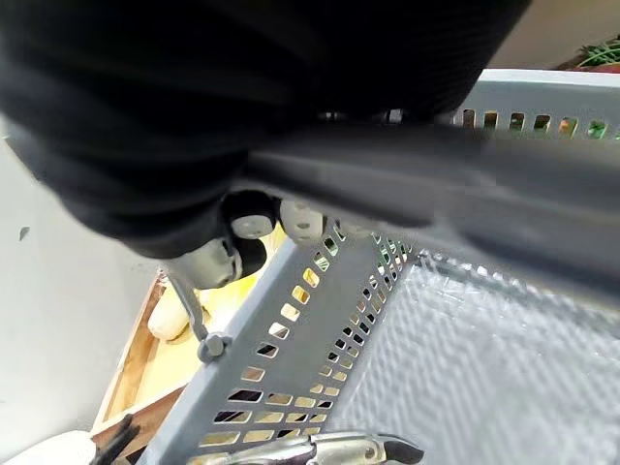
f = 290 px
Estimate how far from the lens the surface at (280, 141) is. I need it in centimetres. About 6.8 cm
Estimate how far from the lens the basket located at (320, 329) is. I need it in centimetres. About 22.3 cm
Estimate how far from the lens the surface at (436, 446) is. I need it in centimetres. About 22.6 cm
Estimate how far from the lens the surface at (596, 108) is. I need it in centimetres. About 14.6 cm
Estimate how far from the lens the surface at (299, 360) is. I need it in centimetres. About 21.4 cm
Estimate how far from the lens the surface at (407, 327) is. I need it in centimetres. About 27.8 cm
